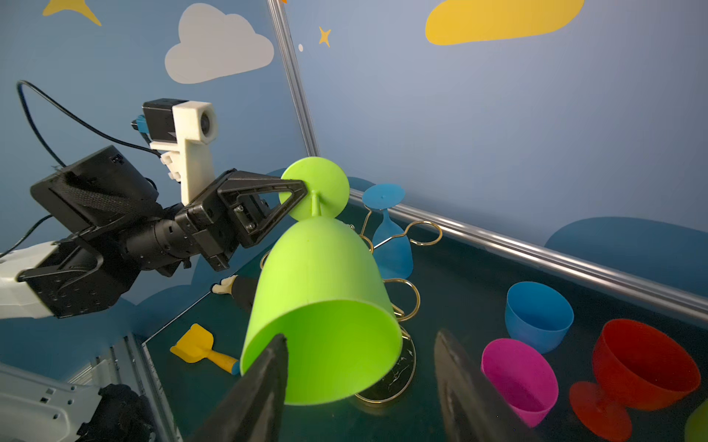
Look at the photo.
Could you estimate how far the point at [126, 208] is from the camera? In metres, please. 0.244 m
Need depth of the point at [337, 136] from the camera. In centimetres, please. 88.5 cm
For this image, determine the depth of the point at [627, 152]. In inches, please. 16.8 in
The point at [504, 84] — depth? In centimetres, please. 49.5 cm
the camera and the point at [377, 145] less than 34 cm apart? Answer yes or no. no
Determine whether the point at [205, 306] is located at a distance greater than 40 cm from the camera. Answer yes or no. yes
